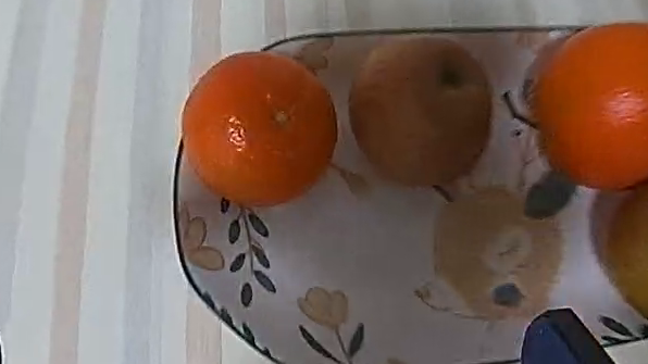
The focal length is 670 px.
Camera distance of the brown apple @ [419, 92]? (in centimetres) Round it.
about 25cm
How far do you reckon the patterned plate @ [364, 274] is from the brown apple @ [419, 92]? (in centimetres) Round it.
about 8cm
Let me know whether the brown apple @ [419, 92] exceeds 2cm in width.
yes
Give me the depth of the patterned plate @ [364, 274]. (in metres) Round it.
about 0.28m
